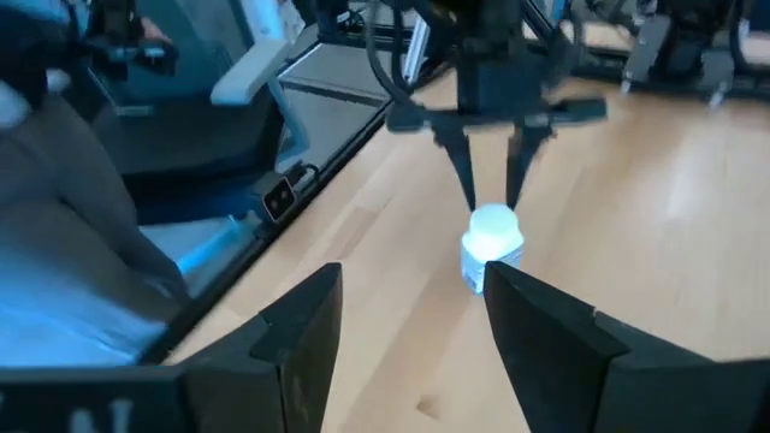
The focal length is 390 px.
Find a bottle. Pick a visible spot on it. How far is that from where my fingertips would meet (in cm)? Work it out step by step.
Where the fingertips would meet: at (419, 282), depth: about 10.9 cm
Bottle: at (493, 238), depth: about 32.9 cm
Ahead = object depth - fingertip depth = 32.9 - 10.9 = 22.0 cm
Right of the fingertips: about 8.4 cm
Down from the fingertips: about 0.1 cm
Total distance = sqrt(ahead^2 + right^2 + down^2) = sqrt(22.0^2 + 8.4^2 + 0.1^2) = 23.5 cm
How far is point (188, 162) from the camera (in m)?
0.96
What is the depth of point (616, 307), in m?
0.35
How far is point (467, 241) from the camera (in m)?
0.35
